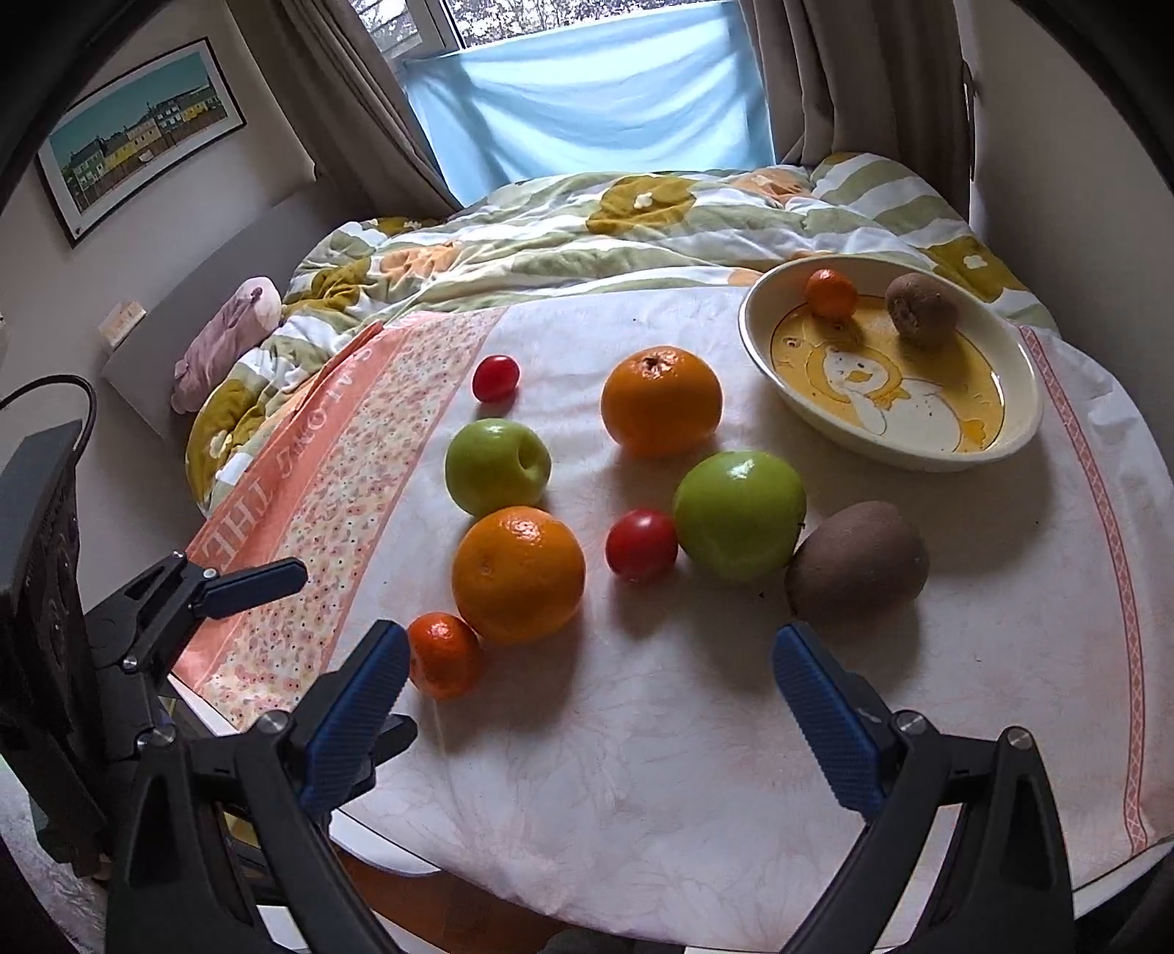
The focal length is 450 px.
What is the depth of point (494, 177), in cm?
129.1
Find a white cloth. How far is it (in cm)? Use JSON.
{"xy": [625, 776], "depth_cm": 15.0}
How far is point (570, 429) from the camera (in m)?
0.27
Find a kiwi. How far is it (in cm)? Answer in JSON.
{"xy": [862, 564], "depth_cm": 14.0}
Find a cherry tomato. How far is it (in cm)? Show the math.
Pixel: (642, 541)
Opposite edges: (641, 509), (641, 582)
Span in the image = 582 - 509 = 73 px
Real span: about 3.1 cm
Depth = focal length * real span / span in the image = 450 * 3.1 / 73 = 19.1 cm
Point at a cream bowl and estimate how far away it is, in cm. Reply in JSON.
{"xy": [776, 293], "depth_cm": 25.9}
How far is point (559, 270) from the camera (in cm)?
76.6
